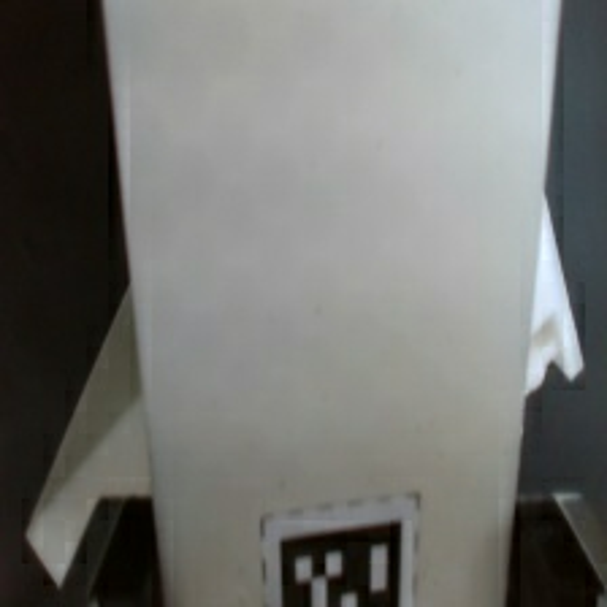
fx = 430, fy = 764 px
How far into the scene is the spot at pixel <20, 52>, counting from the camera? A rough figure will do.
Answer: 20 cm
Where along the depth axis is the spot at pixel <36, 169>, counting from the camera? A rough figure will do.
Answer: 21 cm
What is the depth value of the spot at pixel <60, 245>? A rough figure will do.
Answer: 21 cm
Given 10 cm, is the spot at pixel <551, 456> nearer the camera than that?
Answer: No
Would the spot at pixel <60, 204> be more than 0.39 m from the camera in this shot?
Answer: No
